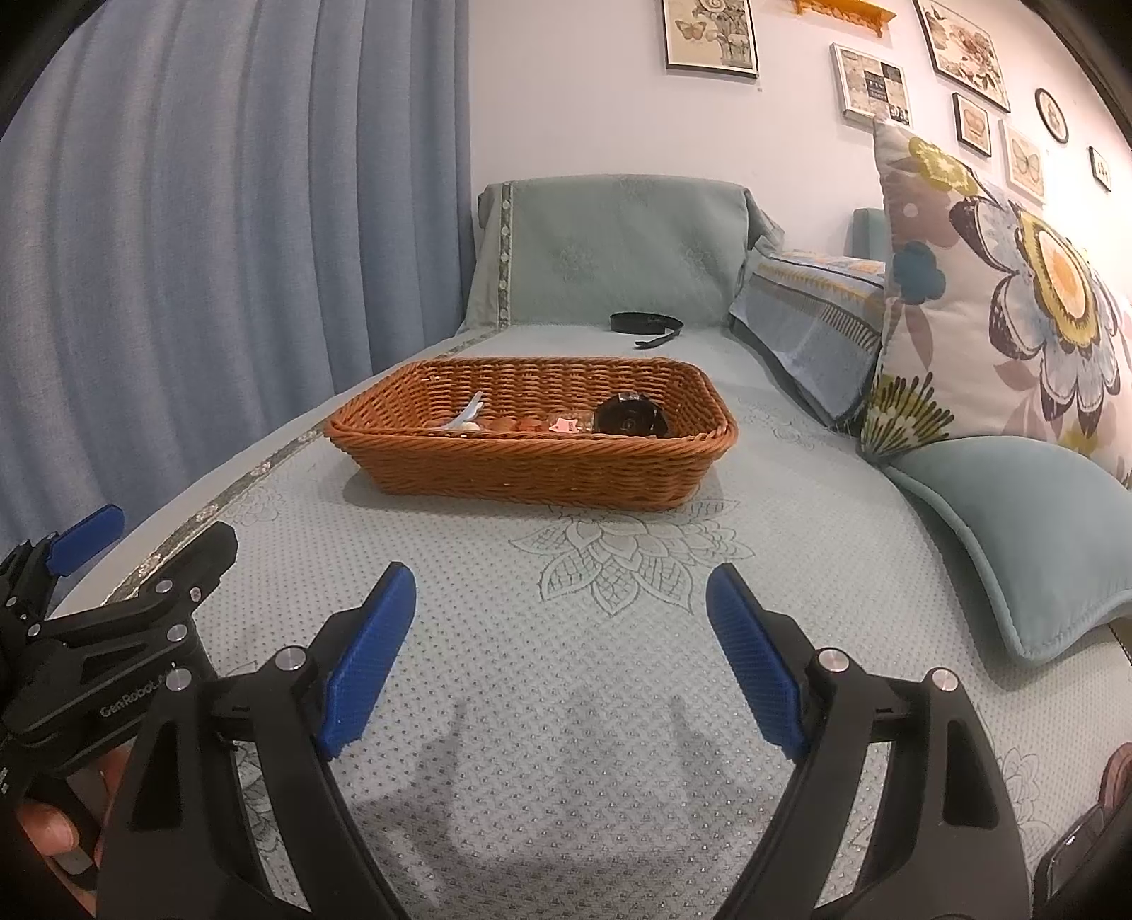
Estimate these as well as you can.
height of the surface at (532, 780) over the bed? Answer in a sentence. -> Relative to the bed, the height of the surface at (532, 780) is 0.000 m.
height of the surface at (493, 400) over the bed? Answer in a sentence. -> Measured up from the bed, the surface at (493, 400) is at 0.033 m.
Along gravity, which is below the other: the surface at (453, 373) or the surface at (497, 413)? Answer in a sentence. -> The one that's lower is the surface at (497, 413).
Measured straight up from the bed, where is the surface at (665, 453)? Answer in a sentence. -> Relative to the bed, the height of the surface at (665, 453) is 0.059 m.
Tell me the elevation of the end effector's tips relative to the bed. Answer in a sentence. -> The tool tip's height over the bed is 0.074 m.
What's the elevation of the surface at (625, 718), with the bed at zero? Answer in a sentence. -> Relative to the bed, the height of the surface at (625, 718) is 0.000 m.
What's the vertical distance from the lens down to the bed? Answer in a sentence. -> The camera is 0.163 m above the bed.
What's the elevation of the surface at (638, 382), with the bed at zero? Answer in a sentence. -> Relative to the bed, the height of the surface at (638, 382) is 0.052 m.
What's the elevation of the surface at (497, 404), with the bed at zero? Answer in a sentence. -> The surface at (497, 404) is 0.029 m above the bed.
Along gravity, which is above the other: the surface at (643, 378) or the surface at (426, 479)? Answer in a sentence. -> The one that's higher is the surface at (643, 378).
